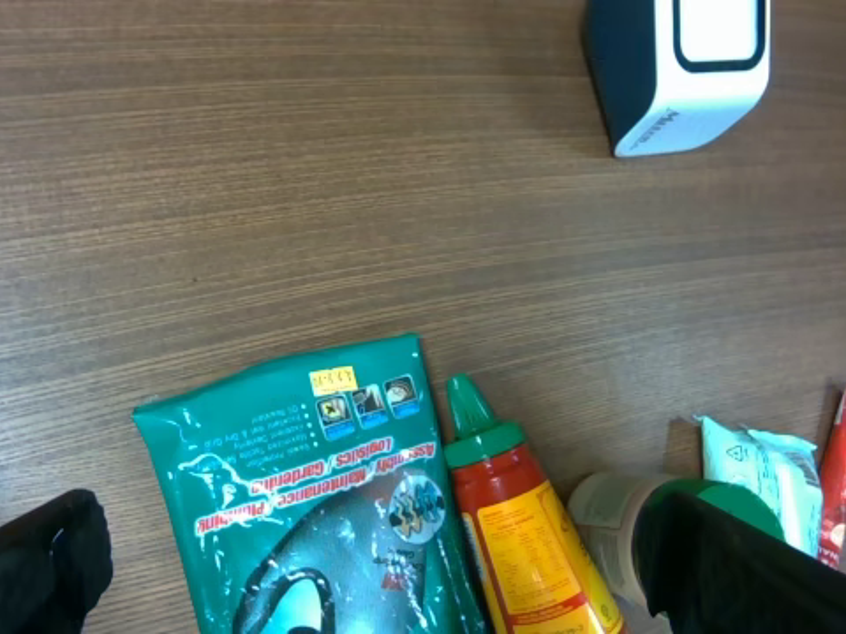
To wedge a folded napkin into the gap between the white scanner and the pack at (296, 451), which side of the pack should it go against, from the camera's view: left or right? right
To set a cup at the far left of the pair in the image, next to which object should it go, the bottle at (543, 582) or the pack? the pack
If the arm reached for the image centre instead of the white scanner, which way would it be off from the white scanner, left or right? left
